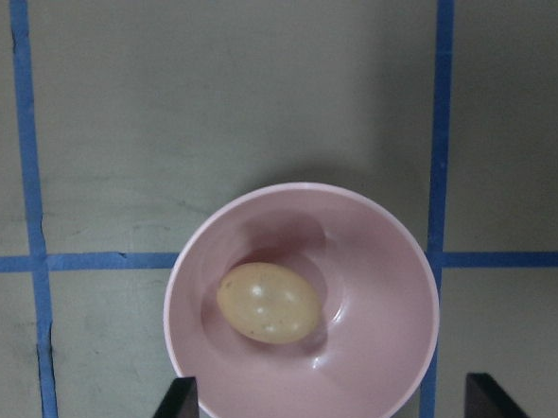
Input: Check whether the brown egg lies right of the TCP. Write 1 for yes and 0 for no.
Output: 0
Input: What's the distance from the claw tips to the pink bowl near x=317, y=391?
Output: Approximately 9.7 centimeters
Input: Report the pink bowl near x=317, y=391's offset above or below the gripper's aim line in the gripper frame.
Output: Down 4.5 centimeters
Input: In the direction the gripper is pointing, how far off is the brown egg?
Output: Approximately 7.6 centimeters
